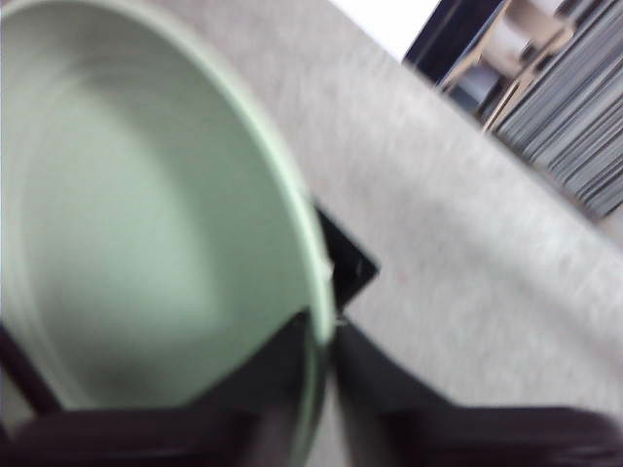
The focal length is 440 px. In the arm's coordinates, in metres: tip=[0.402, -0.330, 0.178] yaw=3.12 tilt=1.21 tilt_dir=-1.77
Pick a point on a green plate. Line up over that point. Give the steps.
Green plate: at (163, 247)
Spot straight below the gripper: (318, 323)
Offset right in the picture ≈ -0.050 m
Offset up in the picture ≈ 0.043 m
Picture right, in the arm's axes = (cos(yaw), sin(yaw)) = (cos(3.12), sin(3.12)) = (-1.000, 0.022)
Picture up, in the arm's axes = (-sin(yaw), cos(yaw)) = (-0.022, -1.000)
Move = offset right × picture right + offset up × picture up = -0.050 × (-1.000, 0.022) + 0.043 × (-0.022, -1.000) = (0.049, -0.044) m
Goal = tip + move = (0.402, -0.330) + (0.049, -0.044) = (0.451, -0.374) m
Distance to move = √(0.049² + (-0.044)²) = 0.066 m
Lined up already (within 0.02 m)? 0.066 ≥ 0.02, so no
